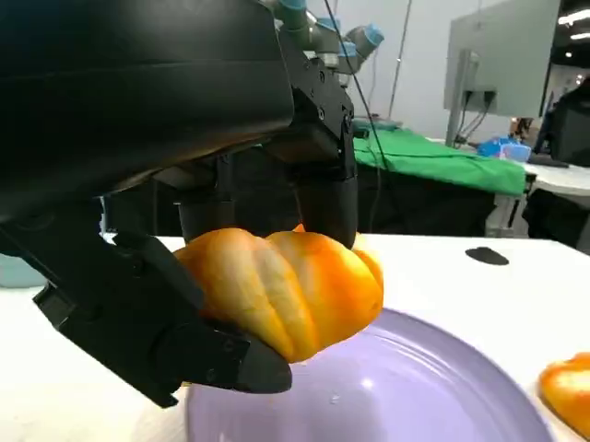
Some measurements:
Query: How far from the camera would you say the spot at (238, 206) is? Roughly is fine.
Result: 76 centimetres
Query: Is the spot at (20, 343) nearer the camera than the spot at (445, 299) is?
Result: yes
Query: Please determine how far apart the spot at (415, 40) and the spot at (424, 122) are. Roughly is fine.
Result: 45 centimetres
